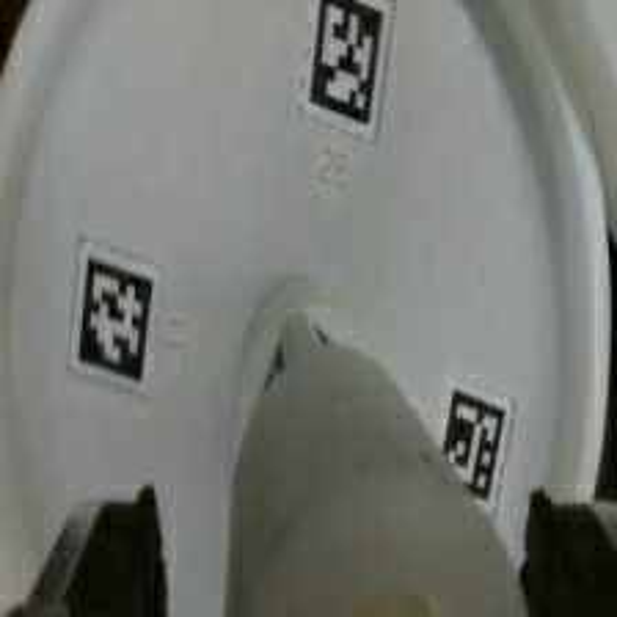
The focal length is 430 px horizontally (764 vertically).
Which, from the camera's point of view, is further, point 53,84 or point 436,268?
point 436,268

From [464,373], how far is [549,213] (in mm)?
41

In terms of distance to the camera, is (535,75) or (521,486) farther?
(521,486)

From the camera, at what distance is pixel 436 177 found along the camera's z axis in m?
0.145

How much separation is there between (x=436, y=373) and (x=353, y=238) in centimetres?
4.1

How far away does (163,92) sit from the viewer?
133mm

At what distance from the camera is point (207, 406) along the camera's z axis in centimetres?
14.6

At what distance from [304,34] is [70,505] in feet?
0.378

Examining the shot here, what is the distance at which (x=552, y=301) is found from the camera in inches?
6.00

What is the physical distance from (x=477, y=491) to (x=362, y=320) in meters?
0.057

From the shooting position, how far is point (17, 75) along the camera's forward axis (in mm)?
122

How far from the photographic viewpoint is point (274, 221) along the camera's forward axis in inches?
5.55

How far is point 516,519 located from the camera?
16.2 cm

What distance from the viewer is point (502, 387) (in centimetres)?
15.6

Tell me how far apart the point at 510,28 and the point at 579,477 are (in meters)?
0.090

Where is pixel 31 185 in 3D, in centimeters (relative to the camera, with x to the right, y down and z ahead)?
(-8.5, -2.0, 13.2)

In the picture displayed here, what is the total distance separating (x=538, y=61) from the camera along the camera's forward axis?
0.450 ft

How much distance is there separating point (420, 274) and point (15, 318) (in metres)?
0.129

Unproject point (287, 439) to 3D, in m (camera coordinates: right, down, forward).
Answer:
(-0.004, 0.013, 0.072)

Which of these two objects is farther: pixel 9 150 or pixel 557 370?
pixel 557 370

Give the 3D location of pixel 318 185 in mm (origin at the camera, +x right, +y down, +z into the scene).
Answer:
(2, -22, 141)
